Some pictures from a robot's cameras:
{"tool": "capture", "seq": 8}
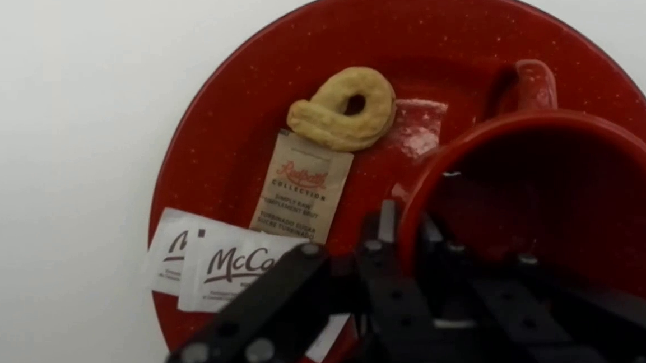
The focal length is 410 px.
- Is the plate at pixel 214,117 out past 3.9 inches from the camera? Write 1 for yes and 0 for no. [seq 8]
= 1
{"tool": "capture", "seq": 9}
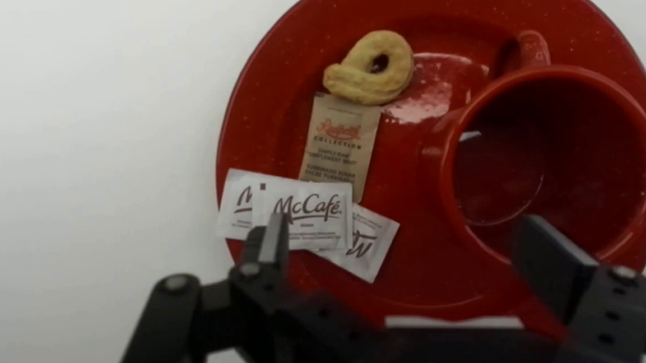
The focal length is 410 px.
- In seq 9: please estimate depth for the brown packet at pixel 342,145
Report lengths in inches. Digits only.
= 10.3
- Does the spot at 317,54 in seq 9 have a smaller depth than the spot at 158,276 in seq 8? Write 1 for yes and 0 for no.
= 0
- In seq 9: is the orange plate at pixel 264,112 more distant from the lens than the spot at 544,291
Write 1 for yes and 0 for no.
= 1
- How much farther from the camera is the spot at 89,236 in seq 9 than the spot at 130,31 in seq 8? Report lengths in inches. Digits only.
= 1.7
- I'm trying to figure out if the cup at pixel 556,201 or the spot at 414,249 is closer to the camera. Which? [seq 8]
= spot at 414,249
